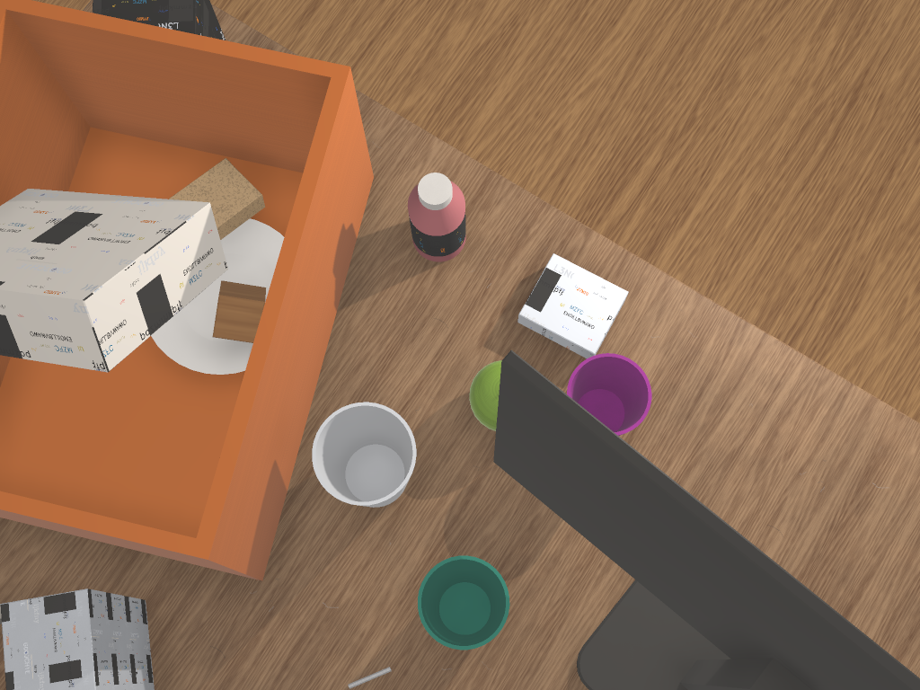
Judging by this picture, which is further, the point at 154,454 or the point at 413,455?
the point at 154,454

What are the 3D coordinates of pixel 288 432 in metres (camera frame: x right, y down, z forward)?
(-0.149, 0.076, 1.018)

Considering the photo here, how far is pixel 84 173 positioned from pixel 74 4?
1.284 m

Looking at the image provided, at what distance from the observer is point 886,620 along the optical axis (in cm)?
103.2

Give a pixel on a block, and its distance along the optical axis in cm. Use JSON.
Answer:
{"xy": [238, 311], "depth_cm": 105.2}

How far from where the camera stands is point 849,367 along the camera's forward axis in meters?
2.062

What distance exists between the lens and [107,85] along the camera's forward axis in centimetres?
105.6

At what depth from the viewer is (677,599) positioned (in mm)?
842

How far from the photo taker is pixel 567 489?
2.611 feet

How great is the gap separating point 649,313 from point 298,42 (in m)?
1.353

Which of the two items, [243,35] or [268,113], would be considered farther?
[243,35]

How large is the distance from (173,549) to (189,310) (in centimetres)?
32.8

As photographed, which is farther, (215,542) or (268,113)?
(268,113)

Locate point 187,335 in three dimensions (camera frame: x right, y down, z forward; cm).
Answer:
(-25.5, -0.9, 109.8)

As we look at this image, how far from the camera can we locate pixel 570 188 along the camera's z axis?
215.9cm

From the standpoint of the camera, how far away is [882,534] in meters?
1.052

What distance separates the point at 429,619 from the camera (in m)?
0.955

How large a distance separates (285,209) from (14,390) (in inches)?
11.98
